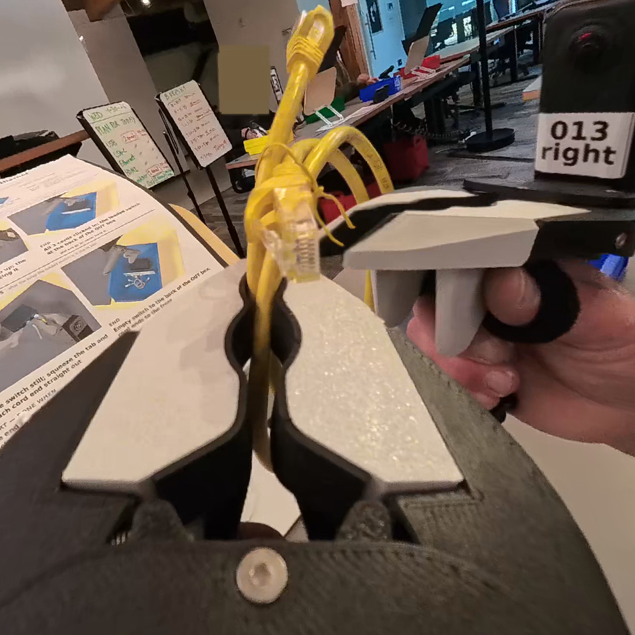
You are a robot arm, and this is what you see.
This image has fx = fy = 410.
- Is the point at [198, 324] set back farther from the camera than the point at [81, 281]?
1) Yes
2) No
- 2) No
- What's the distance from my viewpoint to the point at [13, 93]?
1) 219 cm
2) 336 cm
- 2) 336 cm
- what depth is the point at [582, 522] at
1) 19 cm
2) 76 cm
3) 38 cm
4) 10 cm
- 3) 38 cm
- Does the point at [300, 305] lie beyond 16 cm of the camera?
1) Yes
2) No
- 2) No
- For this image, determine the depth of the point at [315, 286].
1) 11 cm
2) 1 cm
3) 3 cm
4) 6 cm
- 1) 11 cm
